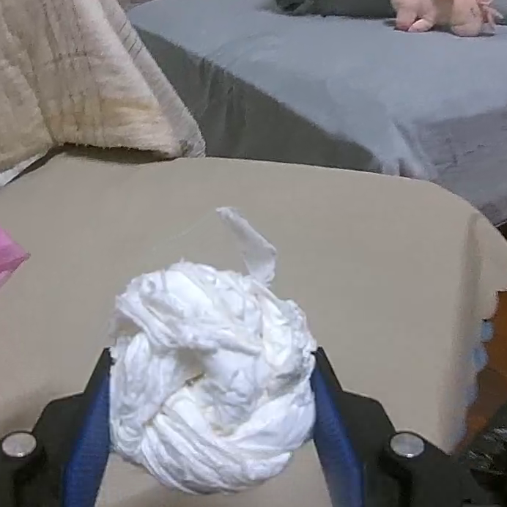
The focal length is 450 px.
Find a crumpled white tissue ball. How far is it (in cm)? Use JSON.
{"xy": [212, 386], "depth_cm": 10.1}
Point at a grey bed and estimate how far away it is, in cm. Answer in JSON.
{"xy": [395, 86], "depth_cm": 71.1}
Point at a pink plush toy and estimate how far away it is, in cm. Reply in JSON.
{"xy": [439, 5], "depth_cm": 95.6}
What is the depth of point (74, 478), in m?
0.07
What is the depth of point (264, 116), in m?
0.90
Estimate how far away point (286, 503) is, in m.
0.23
